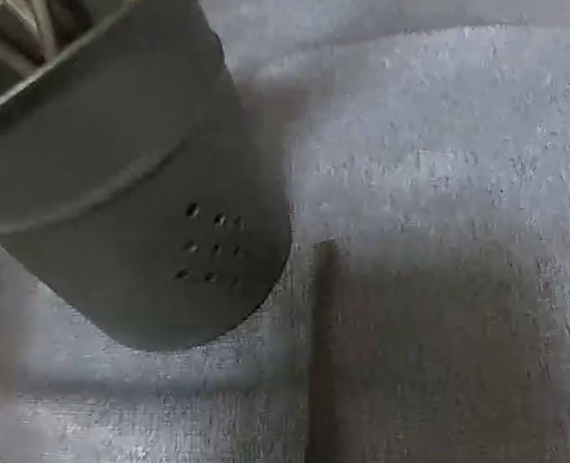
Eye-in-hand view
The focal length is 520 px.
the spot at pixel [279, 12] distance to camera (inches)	10.5
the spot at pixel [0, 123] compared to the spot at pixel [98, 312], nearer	spot at pixel [0, 123]
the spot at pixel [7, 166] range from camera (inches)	3.4
